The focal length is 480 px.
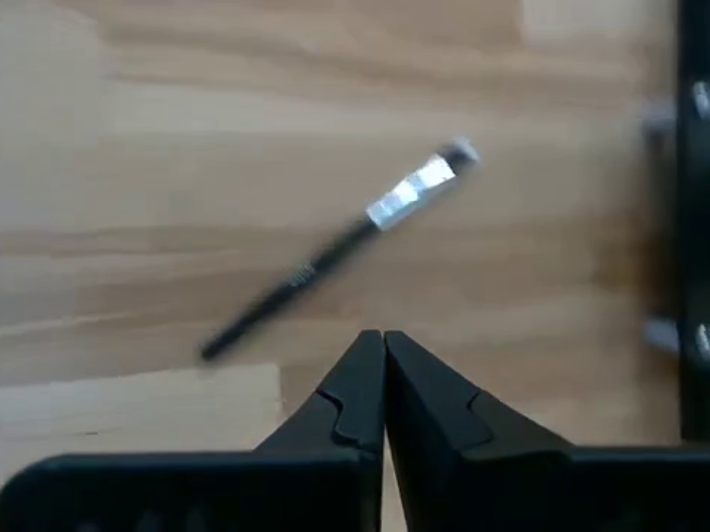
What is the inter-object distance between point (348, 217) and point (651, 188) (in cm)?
16.4

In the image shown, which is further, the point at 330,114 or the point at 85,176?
the point at 330,114

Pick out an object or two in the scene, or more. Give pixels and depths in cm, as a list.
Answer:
- silver-ferruled brush [335, 254]: 19.7 cm

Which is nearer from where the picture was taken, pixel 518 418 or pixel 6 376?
pixel 518 418

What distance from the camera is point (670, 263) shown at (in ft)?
0.831

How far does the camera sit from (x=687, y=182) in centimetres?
22.9

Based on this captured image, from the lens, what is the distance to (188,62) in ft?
0.588

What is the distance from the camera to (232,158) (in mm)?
185

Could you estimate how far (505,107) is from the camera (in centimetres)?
22.2

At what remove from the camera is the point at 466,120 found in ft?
0.708

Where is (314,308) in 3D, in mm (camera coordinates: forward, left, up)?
(195, 17, -17)

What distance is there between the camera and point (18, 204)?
163 millimetres

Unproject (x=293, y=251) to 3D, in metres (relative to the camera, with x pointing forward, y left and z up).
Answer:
(0.192, 0.025, 0.006)

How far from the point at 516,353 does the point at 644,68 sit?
161mm

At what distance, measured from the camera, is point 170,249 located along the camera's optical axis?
0.178m

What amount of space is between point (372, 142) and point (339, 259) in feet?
0.168

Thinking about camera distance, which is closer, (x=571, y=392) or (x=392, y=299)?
(x=392, y=299)

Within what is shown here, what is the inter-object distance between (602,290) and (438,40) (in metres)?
0.144
